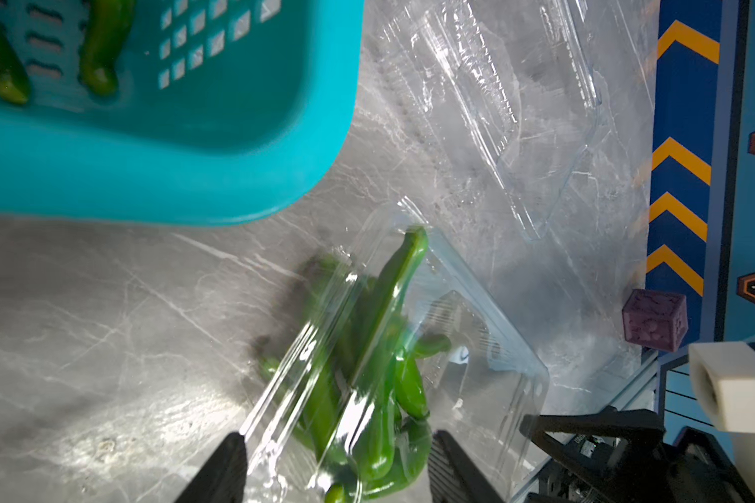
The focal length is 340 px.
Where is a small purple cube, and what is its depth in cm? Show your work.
Position in the image: (653, 311)
Opposite edges: (651, 347), (658, 291)
Size in the image = √((658 − 651)² + (347 − 291)²) = 56 px
Real size ≈ 7.5 cm
Distance from the camera = focal length × real size ÷ size in the image = 340 × 7.5 ÷ 56 = 45.5 cm
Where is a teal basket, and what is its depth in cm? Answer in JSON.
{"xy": [279, 27], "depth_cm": 7.6}
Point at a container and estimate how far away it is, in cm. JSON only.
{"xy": [396, 269], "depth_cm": 15.4}
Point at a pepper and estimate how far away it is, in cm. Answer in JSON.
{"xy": [118, 14], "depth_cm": 11.6}
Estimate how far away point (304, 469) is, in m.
0.200
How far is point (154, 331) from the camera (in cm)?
15.0
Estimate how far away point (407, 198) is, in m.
0.229
